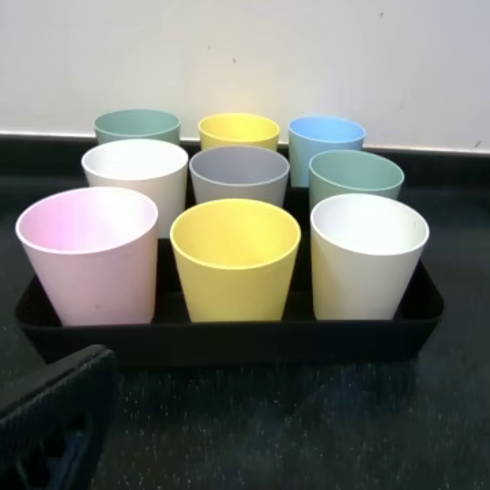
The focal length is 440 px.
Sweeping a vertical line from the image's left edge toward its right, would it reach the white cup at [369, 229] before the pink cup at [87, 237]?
no

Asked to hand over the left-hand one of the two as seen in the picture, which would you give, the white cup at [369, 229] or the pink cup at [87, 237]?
the pink cup

